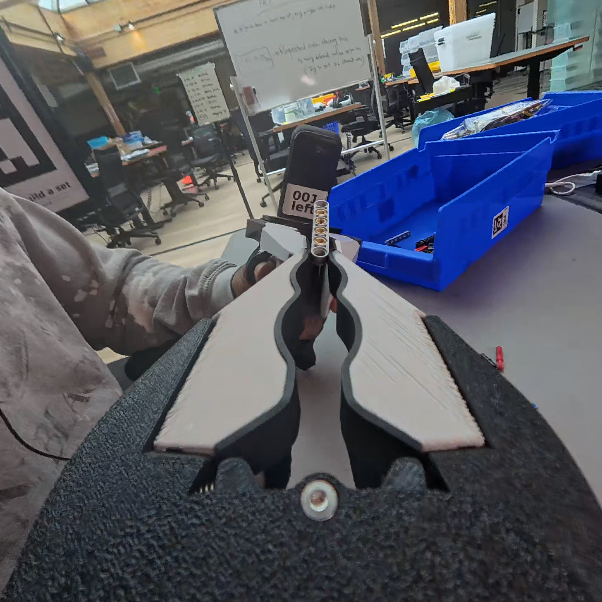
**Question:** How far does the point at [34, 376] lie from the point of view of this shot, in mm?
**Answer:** around 262 millimeters

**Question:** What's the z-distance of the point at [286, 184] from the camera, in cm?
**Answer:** around 30.4 centimeters

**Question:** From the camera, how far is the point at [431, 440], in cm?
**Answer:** around 6.4 centimeters

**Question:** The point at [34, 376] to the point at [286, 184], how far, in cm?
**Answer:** around 24.7 centimeters

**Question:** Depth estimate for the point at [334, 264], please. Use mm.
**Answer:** around 122 millimeters

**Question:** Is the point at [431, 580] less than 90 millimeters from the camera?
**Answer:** yes

